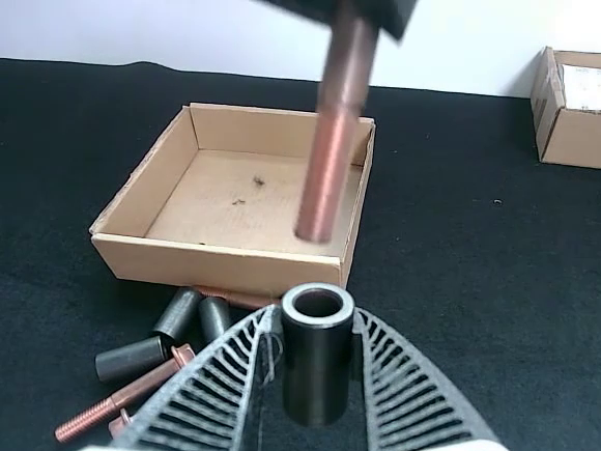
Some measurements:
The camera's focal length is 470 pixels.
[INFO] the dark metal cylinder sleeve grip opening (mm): 17
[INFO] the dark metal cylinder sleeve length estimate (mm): 40
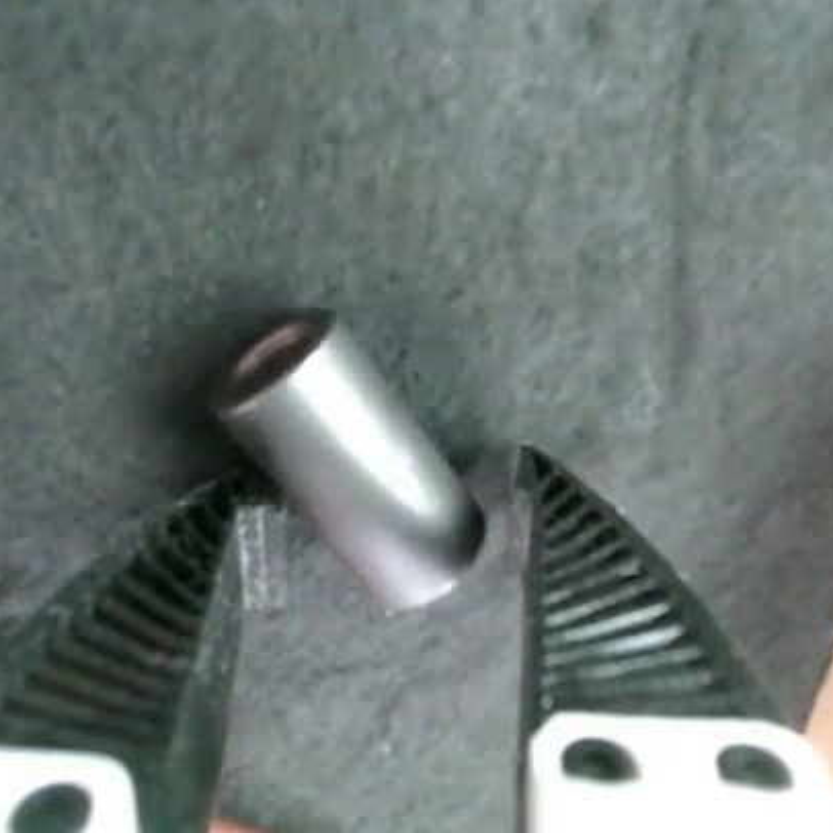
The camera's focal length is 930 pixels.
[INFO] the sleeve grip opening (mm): 19
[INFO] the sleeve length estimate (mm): 41
